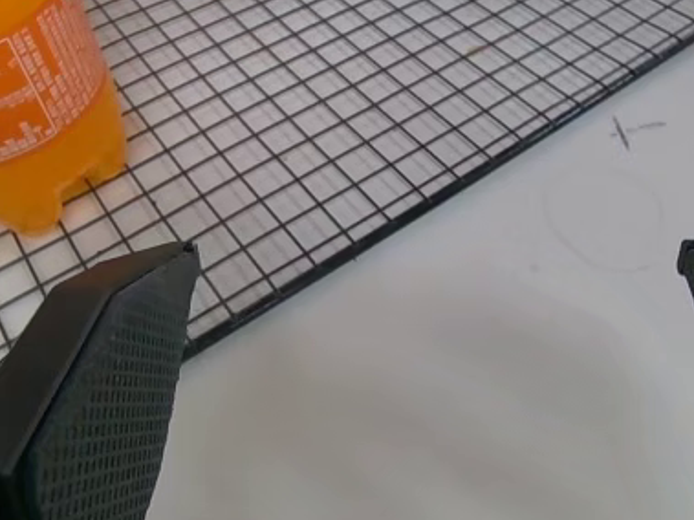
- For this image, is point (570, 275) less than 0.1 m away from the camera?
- no
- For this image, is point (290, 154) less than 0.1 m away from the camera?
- no
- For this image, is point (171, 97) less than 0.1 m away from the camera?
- no
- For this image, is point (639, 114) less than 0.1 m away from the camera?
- no
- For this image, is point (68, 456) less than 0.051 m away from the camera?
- no
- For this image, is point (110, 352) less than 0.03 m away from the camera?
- no
